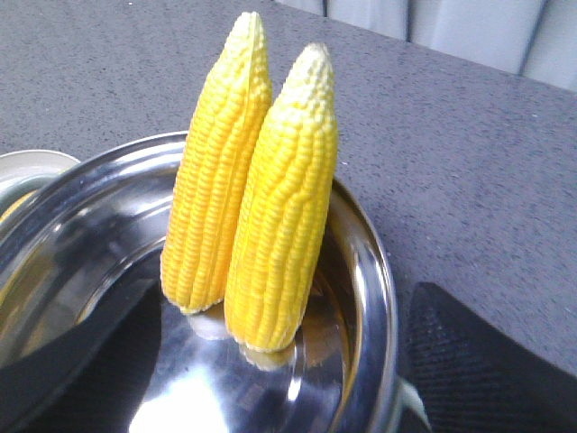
**Question:** How far in front of the end effector tip, along its axis, is the corn at (235, 99)? In centimeters, please. Tell me briefly.
**Answer:** 13.7 cm ahead.

**Question:** In this camera frame, is the corn at (235, 99) above or below where the gripper is pointing, i.e. should it move up or down? Answer in a sentence.
**Answer:** It has to go up to point at the corn at (235, 99).

**Question:** Is the corn at (235, 99) right of the gripper or left of it? Answer in a sentence.
**Answer:** For the corn at (235, 99), it's left.

